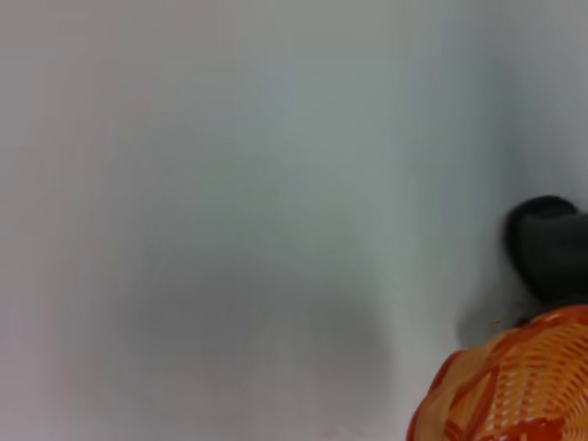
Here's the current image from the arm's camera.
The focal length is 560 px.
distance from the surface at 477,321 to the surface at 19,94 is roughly 10.4 inches
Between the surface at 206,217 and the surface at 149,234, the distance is 1.2 inches.
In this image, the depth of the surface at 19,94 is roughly 10.9 inches.
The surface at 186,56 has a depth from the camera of 11.4 inches.
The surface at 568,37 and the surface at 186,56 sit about 8.5 inches from each other.
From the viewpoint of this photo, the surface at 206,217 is 11.4 inches away.
